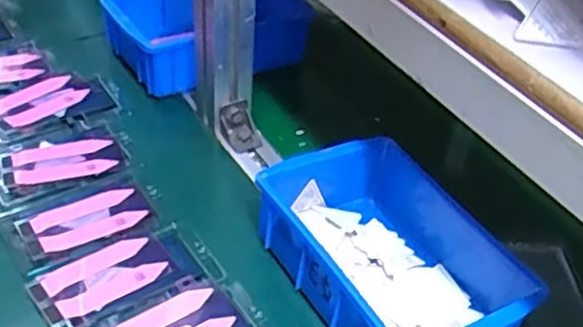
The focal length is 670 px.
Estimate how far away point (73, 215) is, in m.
0.550
